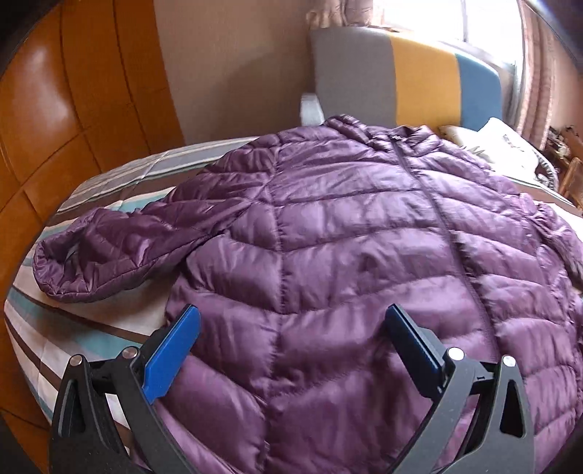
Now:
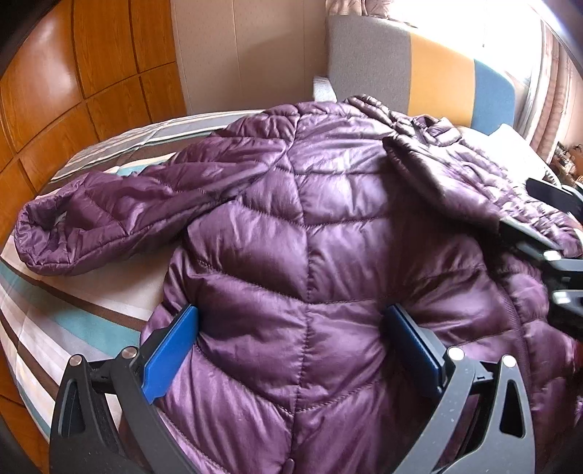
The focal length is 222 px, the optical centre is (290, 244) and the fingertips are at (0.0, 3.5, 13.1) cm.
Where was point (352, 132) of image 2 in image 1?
[328, 157]
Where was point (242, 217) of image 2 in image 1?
[229, 247]
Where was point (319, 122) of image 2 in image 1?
[298, 150]
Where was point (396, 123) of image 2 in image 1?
[372, 140]
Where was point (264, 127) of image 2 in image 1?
[248, 161]
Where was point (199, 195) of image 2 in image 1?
[195, 231]
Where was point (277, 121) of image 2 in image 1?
[259, 154]
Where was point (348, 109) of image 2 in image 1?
[326, 132]
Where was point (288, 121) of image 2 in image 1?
[269, 153]
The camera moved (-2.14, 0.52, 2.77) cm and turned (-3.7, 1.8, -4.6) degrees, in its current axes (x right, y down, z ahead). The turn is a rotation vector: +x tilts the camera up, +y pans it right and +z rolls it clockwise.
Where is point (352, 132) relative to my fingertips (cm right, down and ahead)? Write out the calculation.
Same point in image 1: (328, 157)
Lens distortion: too large to triangulate
Depth by eye ≈ 21.5 cm
Right of the camera ≈ 6.8 cm
Down from the camera ≈ -12.3 cm
Offset = (right, down, depth) − fingertips = (6.8, -12.3, 21.5) − (0.0, 3.5, 13.1) = (6.8, -15.8, 8.4) cm
Between the fingers? no
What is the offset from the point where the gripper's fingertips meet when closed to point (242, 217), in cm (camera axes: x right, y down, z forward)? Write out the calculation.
Same point in image 1: (229, 247)
Lens distortion: small
With the camera's turn undone = (229, 247) rotated by (3.7, -1.8, 4.6) degrees = (222, 227)
Shift in x = 222 − 242 = -20 px
Pixels from centre = 222 − 290 = -68 px
Depth = (focal length × move right − pixels from centre × move ahead) / shift = (222 × (-2.14) − (-68) × 2.77) / (-20) = (-475.08 − (-188.36)) / (-20) = -286.72 / (-20) = 14.3 cm
Right of the camera = (x − centre x) × depth / focal length = (242 − 290) × 14.3 / 222 = -3.1 cm
Down from the camera = (y − centre y) × depth / focal length = (217 − 244) × 14.3 / 222 = -1.7 cm
Offset = (right, down, depth) − fingertips = (-3.1, -1.7, 14.3) − (0.0, 3.5, 13.1) = (-3.1, -5.2, 1.2) cm
Between the fingers? no
